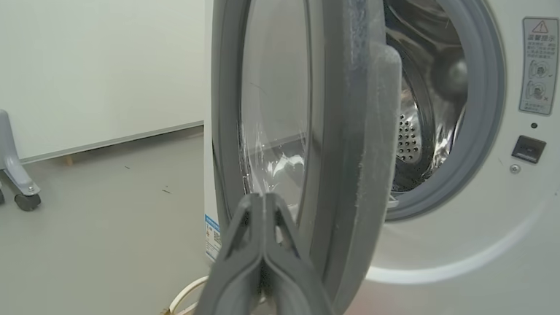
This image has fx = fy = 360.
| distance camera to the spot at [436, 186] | 39 cm. |
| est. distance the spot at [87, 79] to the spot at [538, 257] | 112 cm. |
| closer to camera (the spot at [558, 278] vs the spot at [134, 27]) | The spot at [558, 278]. |
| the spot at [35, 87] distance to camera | 95 cm. |
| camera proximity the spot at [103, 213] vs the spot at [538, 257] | The spot at [538, 257]. |
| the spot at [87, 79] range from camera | 104 cm. |
